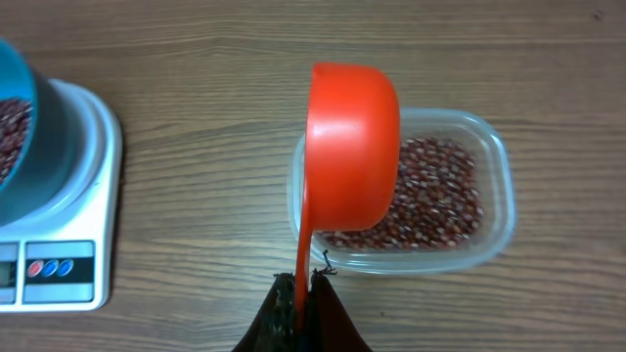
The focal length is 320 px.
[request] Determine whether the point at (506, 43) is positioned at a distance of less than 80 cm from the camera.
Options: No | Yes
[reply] Yes
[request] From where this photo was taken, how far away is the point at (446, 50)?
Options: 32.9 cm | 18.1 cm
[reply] 32.9 cm
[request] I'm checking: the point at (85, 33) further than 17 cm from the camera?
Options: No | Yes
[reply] Yes
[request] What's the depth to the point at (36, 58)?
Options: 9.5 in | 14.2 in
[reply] 14.2 in
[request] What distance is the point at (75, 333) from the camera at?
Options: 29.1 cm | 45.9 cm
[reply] 29.1 cm
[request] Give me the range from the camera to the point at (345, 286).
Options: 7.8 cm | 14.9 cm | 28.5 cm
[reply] 28.5 cm
